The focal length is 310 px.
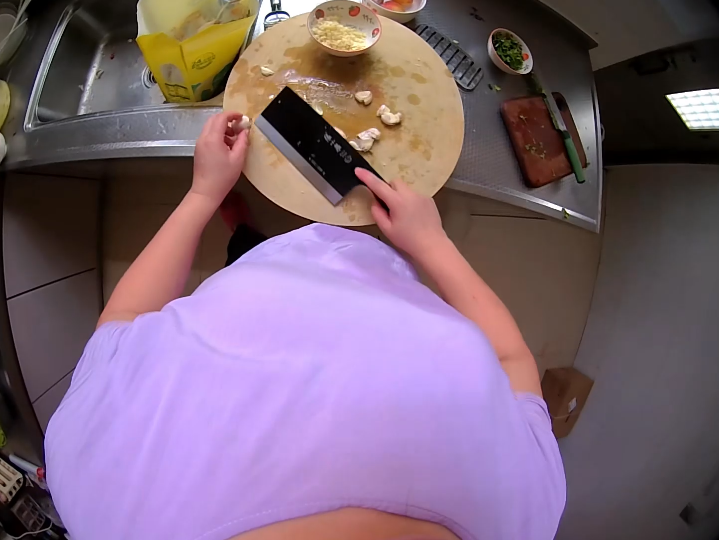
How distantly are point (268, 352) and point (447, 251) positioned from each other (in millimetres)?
290

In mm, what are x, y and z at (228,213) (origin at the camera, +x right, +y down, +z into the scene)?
(-516, -230, 1130)

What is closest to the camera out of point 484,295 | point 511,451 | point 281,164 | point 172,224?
point 511,451

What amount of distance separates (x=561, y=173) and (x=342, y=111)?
51.4 cm

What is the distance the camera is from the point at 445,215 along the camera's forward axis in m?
1.323

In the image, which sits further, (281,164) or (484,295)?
(281,164)

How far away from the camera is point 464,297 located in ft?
1.256

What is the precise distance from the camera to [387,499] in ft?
0.425

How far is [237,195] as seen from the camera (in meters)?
1.183

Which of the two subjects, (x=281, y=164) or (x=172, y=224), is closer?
(x=172, y=224)

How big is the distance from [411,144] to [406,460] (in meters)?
0.443

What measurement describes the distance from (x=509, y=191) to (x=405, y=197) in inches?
12.36

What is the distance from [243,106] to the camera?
0.407 metres

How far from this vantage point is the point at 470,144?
0.543 metres

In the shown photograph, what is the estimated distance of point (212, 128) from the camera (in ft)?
1.102

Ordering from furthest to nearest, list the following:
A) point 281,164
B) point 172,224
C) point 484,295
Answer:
point 281,164
point 484,295
point 172,224

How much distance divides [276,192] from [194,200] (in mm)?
133

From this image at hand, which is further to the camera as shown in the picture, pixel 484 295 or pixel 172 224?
pixel 484 295

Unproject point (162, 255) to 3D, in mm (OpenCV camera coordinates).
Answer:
(-226, -18, 303)

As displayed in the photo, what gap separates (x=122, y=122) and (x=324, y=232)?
0.472 metres

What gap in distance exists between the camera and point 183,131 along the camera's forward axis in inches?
17.55

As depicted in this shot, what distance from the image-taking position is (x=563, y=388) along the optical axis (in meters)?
1.582

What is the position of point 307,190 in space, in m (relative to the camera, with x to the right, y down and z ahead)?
(-0.076, -0.119, 0.446)
